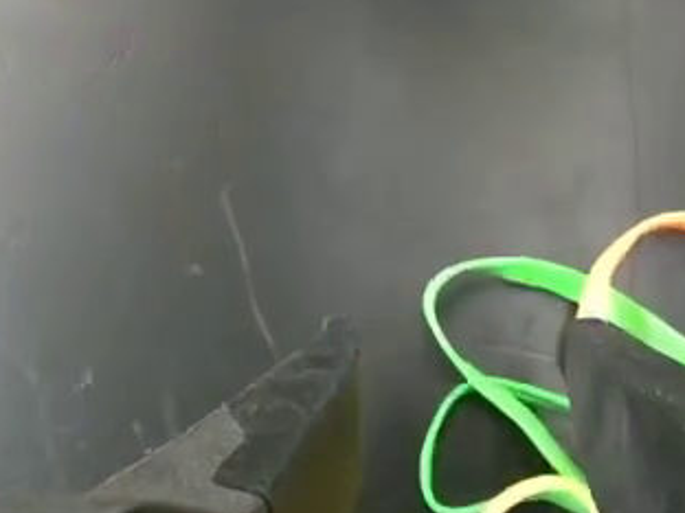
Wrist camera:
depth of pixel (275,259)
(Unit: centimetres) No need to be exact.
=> Its depth is about 16 cm.
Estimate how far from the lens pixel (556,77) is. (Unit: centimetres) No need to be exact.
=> Close to 16 cm.
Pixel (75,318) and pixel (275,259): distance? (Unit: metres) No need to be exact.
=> Just about 0.05 m.
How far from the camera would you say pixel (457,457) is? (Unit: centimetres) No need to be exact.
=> Approximately 15 cm.
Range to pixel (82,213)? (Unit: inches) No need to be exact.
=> The depth is 7 in.
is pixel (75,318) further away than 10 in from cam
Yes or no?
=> no
